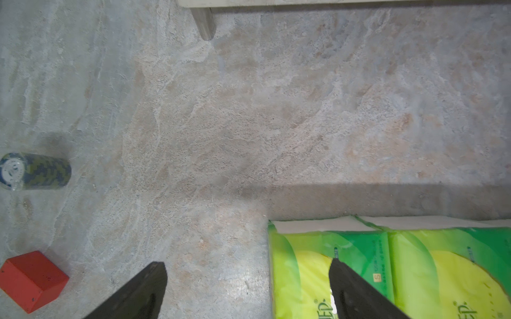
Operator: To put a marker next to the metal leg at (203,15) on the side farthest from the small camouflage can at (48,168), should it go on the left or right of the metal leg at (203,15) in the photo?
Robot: Right
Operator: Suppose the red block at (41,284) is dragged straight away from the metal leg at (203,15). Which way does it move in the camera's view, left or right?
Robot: Left
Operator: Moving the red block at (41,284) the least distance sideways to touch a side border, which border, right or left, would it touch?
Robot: Left
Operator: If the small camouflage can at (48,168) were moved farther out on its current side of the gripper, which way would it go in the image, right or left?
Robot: Left
